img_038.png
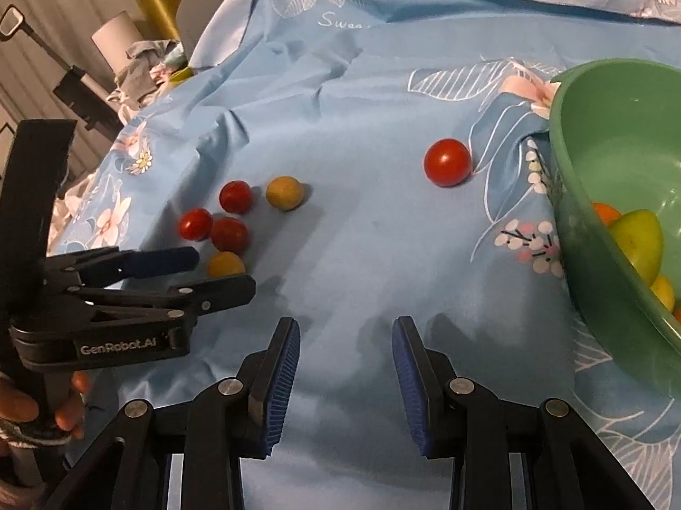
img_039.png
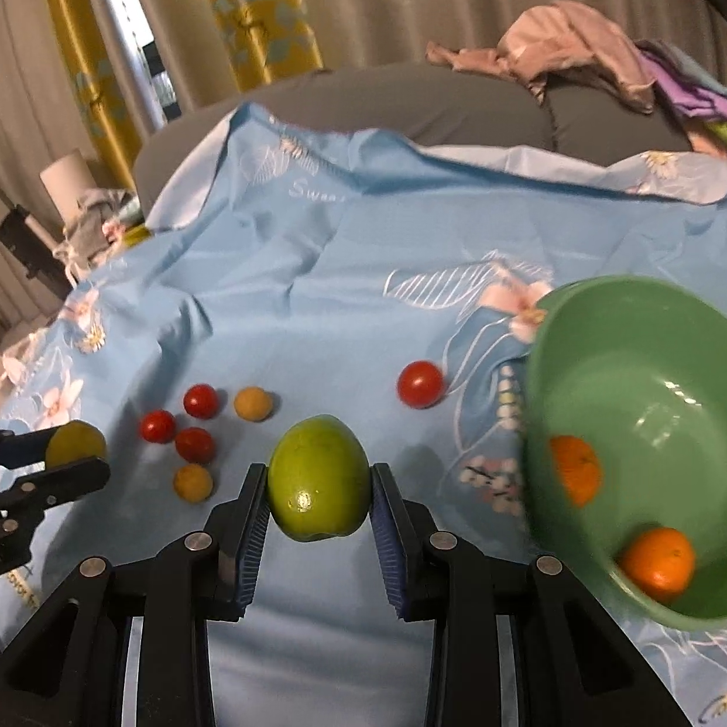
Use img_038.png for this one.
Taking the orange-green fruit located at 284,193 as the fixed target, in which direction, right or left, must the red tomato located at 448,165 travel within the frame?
Left.

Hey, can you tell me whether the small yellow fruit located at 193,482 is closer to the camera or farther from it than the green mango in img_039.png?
Farther.

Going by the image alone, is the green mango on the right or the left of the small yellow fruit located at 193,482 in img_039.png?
Right.

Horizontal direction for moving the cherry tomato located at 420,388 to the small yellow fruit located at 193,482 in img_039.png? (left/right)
Left.

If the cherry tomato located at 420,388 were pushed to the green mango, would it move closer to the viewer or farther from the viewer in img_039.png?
Closer.

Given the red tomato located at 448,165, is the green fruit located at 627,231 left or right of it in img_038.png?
Right.

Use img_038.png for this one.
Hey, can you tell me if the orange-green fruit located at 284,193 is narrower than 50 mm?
Yep.

